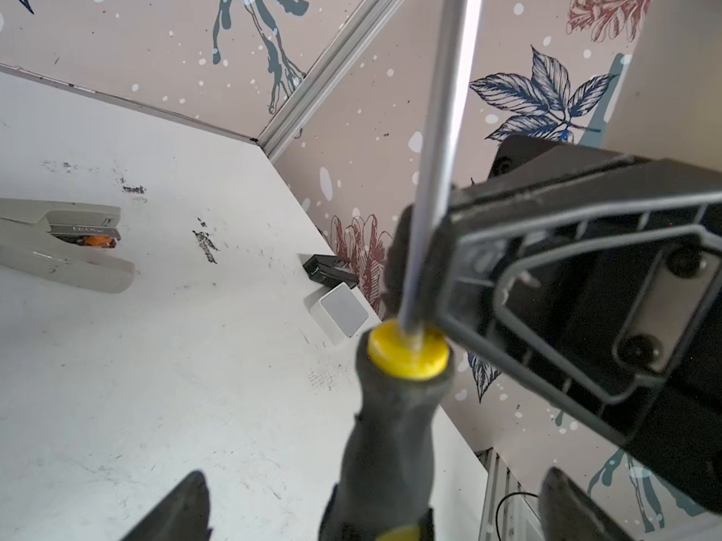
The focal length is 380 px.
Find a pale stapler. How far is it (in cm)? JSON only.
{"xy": [51, 242], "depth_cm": 28.5}
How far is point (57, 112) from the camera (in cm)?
40.7
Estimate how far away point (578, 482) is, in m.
0.655
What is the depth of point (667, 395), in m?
0.091
